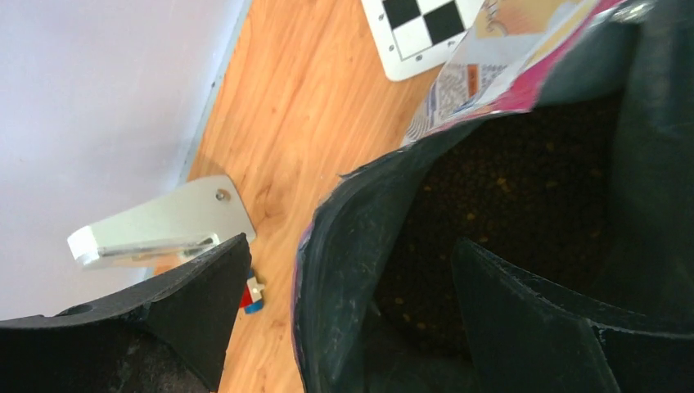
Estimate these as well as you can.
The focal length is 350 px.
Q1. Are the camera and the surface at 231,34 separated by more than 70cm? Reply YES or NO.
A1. NO

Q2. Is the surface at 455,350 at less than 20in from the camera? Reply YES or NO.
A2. YES

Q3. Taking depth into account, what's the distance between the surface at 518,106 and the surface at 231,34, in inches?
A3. 19.3

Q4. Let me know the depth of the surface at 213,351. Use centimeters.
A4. 11.1

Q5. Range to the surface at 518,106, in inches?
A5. 3.8

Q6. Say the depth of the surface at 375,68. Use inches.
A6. 16.4

